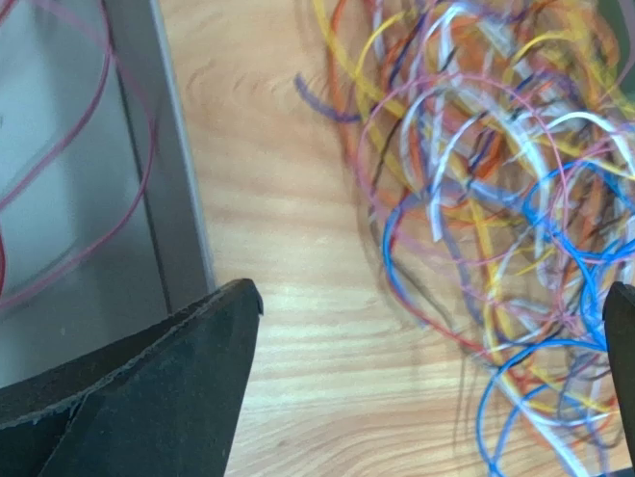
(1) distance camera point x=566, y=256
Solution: about 27.8 cm
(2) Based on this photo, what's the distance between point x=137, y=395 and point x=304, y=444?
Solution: about 15.0 cm
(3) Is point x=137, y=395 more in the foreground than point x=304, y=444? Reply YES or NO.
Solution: YES
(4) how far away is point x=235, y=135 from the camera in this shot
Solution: about 23.1 cm
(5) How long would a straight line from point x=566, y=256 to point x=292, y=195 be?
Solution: about 13.3 cm
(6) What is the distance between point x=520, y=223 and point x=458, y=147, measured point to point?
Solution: about 5.1 cm
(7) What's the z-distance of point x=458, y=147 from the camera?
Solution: about 24.6 cm
